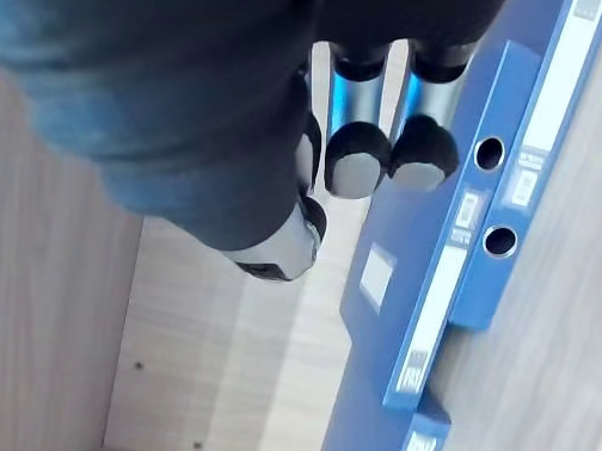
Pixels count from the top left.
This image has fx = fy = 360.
(1) Which is nearest the camera out of the point at [343, 153] and the point at [22, 116]?
1) the point at [22, 116] 2) the point at [343, 153]
Solution: 2
(2) How far off is the point at [284, 221] from whoever took this picture?
1) 3.7 centimetres 2) 8.0 centimetres 3) 1.7 centimetres 4) 0.8 centimetres
Solution: 2
(3) Say the depth of the point at [66, 223].
1) 20.0 centimetres 2) 29.4 centimetres
Solution: 2
